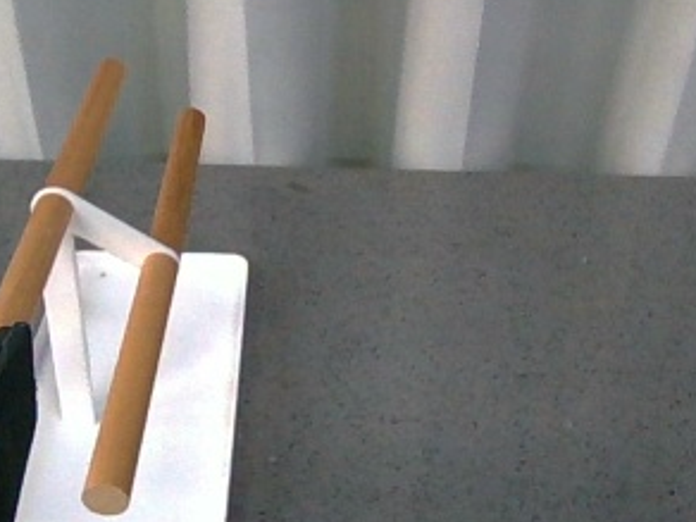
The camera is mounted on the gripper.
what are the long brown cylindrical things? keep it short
wooden rods
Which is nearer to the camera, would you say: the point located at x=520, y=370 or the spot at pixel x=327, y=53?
The point located at x=520, y=370
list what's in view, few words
two wooden rods, white stand, grey speckled surface, pale vertical-striped backdrop, dark object at left edge
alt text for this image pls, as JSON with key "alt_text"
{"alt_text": "Two wooden rods held by a white stand on a grey speckled surface, with a pale vertically striped backdrop behind"}
